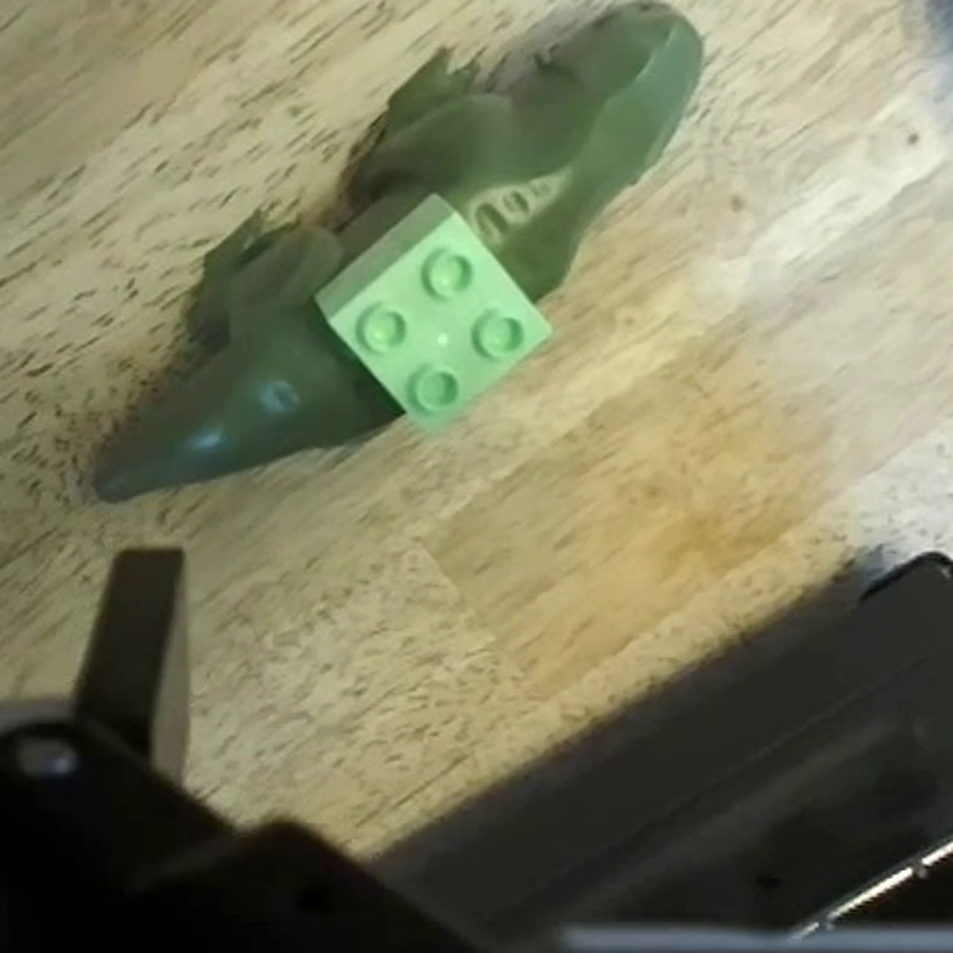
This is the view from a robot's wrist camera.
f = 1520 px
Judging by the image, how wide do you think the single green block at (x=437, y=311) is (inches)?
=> 1.3
